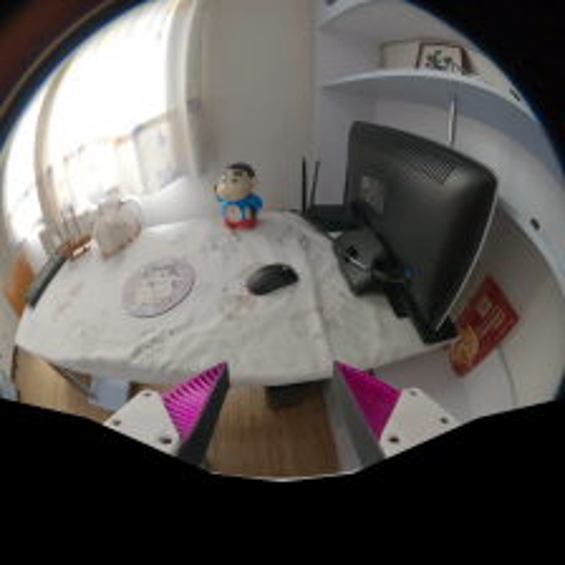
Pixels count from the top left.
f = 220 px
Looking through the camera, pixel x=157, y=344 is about 15.8 in away.
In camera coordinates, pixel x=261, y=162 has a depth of 34.8 in.
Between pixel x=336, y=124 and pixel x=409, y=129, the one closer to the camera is pixel x=409, y=129.
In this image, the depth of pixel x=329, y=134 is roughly 30.5 in.
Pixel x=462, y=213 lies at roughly 8.6 in from the camera.
